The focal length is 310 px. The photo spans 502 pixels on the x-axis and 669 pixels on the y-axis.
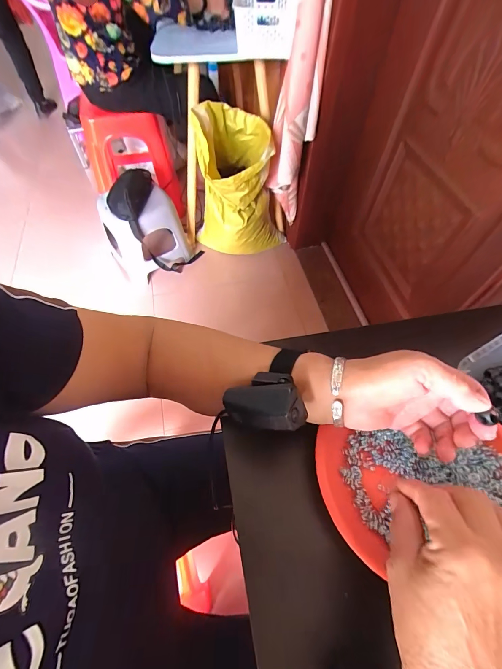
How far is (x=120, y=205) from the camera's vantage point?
45.68 inches

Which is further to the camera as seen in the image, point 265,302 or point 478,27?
point 265,302

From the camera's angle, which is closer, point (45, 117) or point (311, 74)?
point (311, 74)

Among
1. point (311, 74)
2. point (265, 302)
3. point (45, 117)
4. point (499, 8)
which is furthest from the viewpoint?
point (45, 117)

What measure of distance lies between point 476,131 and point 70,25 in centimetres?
124.9

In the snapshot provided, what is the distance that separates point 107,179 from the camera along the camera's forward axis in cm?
145.8

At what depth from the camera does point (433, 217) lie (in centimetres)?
87.3

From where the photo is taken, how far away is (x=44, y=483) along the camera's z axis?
20.8 centimetres

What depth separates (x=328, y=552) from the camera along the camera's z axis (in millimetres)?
281

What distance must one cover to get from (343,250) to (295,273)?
0.887ft

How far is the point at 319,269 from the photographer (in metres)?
1.536

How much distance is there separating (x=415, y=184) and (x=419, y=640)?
0.993 metres

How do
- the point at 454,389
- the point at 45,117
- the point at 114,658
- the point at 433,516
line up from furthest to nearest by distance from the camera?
1. the point at 45,117
2. the point at 114,658
3. the point at 454,389
4. the point at 433,516

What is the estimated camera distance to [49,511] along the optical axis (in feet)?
0.683

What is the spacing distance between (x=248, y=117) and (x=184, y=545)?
4.160ft

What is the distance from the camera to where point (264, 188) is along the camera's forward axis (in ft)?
4.234

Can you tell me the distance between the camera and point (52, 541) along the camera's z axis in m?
0.205

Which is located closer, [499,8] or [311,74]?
[499,8]

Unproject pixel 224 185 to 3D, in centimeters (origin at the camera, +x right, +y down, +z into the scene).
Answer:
(-9.5, -53.8, 111.5)

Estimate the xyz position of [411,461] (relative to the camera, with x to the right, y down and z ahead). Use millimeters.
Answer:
(160, 126, 307)

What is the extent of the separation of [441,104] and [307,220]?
757 millimetres

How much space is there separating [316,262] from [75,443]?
1416 millimetres

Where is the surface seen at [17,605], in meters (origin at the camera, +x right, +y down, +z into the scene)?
(-0.133, 0.154, 0.175)
